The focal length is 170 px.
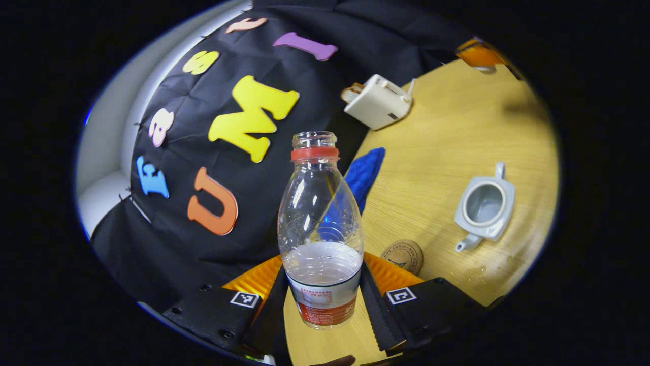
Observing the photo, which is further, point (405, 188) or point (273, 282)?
point (405, 188)

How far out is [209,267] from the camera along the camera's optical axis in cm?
53.2

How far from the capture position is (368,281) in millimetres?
88

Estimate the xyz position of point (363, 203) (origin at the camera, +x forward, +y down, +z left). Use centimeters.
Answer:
(42.1, 5.7, -10.5)

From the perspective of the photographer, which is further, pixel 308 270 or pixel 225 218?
pixel 225 218

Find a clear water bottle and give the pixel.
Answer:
[320,223]

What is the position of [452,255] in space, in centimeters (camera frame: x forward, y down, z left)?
(13.7, 10.2, -16.4)

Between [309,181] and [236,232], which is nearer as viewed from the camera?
[309,181]

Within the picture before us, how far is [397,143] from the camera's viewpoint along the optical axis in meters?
0.410

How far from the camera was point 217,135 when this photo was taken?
54.4 cm

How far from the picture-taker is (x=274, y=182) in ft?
1.976

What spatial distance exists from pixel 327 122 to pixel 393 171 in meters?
0.382

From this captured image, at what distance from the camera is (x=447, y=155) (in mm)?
227

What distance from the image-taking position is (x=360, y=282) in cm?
10.5

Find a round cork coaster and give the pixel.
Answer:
(402,256)

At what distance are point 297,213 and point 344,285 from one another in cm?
6.7

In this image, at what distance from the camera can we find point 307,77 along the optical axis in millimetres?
550

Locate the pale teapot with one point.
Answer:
(484,206)

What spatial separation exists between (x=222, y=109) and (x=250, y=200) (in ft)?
1.566

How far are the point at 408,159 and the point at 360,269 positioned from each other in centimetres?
31.7
